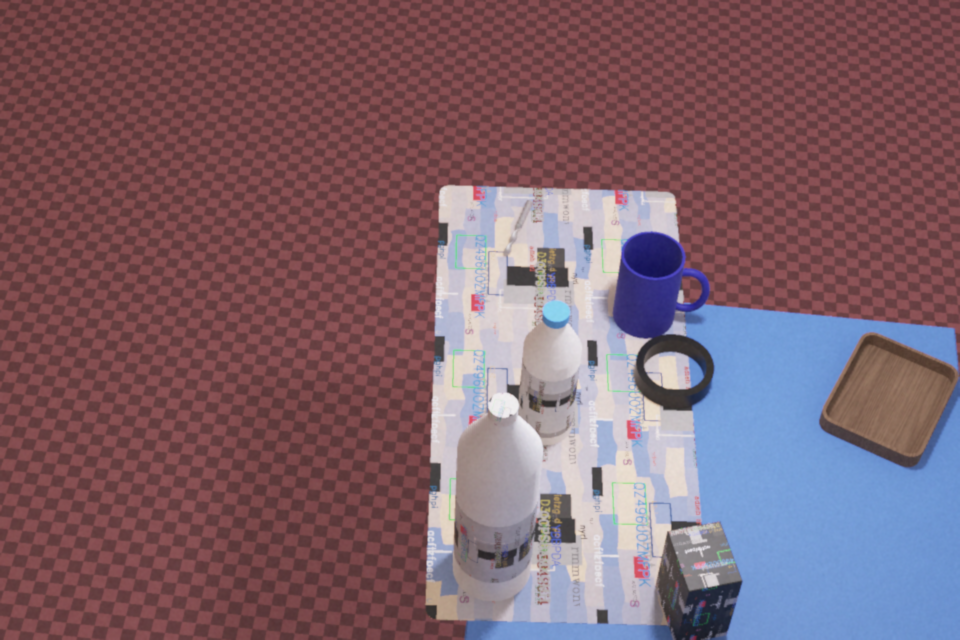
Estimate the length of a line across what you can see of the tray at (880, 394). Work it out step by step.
Actual size ~ 12.8 cm
Endpoints: (840, 375), (937, 422)
Size in pixels = sqrt((937 - 840)**2 + (422 - 375)**2) = 108 px
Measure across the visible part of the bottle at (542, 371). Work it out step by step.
Actual size ~ 6.6 cm
Endpoints: (521, 370), (578, 375)
Size in pixels = sqrt((578 - 521)**2 + (375 - 370)**2) = 57 px
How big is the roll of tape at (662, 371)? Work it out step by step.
Actual size ~ 9.6 cm
Endpoints: (634, 371), (713, 371)
Size in pixels = 713 - 634 = 79 px
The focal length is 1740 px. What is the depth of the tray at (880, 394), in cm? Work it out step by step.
Distance = focal length * actual size / size in pixels = 1740 * 12.8 / 108 = 206.2 cm
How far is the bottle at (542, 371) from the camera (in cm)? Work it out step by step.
Distance = focal length * actual size / size in pixels = 1740 * 6.6 / 57 = 201.5 cm
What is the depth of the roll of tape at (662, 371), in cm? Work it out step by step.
Distance = focal length * actual size / size in pixels = 1740 * 9.6 / 79 = 211.4 cm
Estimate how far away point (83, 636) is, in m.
2.936
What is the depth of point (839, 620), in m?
1.929
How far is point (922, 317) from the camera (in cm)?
343.1
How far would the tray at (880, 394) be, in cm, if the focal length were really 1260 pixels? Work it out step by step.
Distance = focal length * actual size / size in pixels = 1260 * 12.8 / 108 = 149.3 cm
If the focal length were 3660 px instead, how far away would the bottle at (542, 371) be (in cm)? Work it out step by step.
Distance = focal length * actual size / size in pixels = 3660 * 6.6 / 57 = 423.8 cm
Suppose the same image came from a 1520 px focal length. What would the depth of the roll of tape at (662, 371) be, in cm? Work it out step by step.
Distance = focal length * actual size / size in pixels = 1520 * 9.6 / 79 = 184.7 cm
